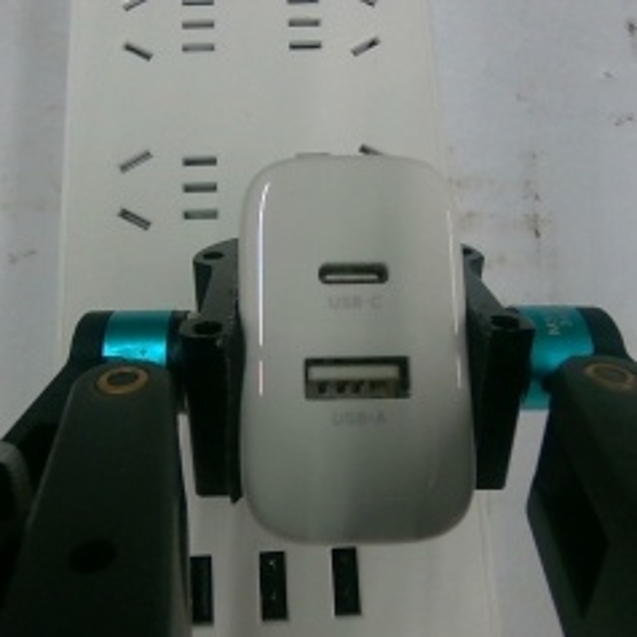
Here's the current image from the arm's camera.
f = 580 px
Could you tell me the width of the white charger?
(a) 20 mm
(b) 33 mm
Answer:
b
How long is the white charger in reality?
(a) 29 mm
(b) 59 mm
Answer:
b
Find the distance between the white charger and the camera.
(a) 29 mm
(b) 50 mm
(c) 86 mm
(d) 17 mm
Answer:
c
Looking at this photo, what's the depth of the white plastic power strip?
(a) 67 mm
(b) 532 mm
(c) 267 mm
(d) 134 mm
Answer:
d
